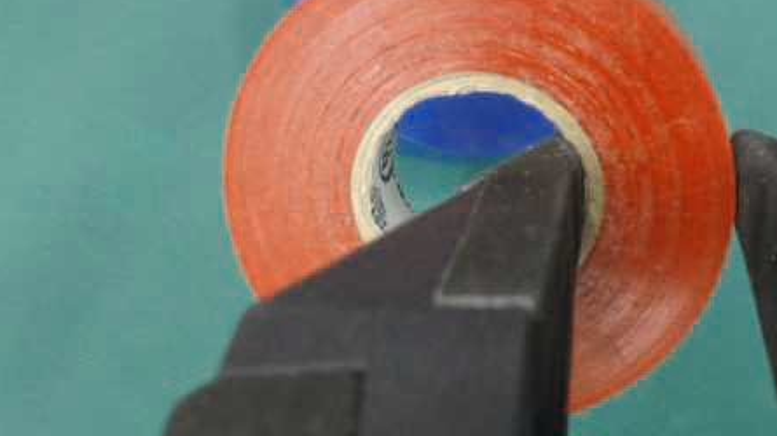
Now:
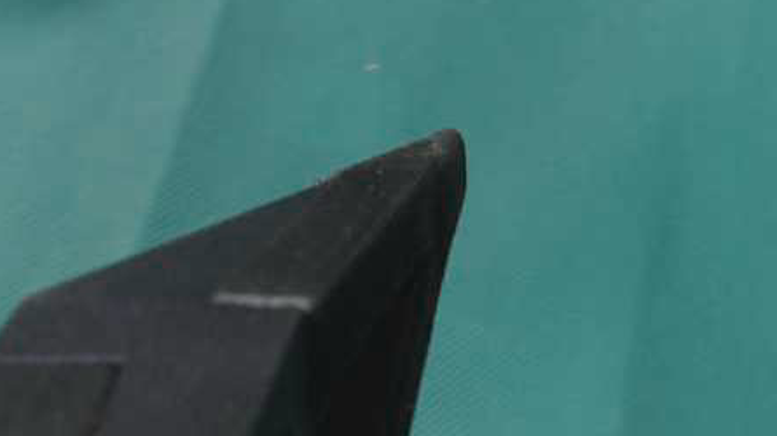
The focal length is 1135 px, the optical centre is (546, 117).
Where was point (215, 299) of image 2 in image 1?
on the gripper
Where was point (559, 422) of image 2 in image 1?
out of view
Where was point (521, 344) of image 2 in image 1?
out of view
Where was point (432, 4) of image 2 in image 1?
out of view
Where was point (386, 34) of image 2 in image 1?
out of view
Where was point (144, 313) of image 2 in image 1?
on the gripper
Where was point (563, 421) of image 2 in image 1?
out of view
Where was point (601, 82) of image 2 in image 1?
out of view
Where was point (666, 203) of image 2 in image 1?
out of view
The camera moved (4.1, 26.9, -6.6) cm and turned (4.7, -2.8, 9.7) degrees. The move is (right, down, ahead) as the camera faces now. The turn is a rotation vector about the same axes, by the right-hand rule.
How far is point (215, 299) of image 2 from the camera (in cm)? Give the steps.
Match in image 1: it moves with the camera, so can't triangulate
Depth by eye ≈ 8.3 cm
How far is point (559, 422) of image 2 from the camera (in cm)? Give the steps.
Match in image 1: out of view, so can't triangulate
Depth by eye ≈ 23.7 cm
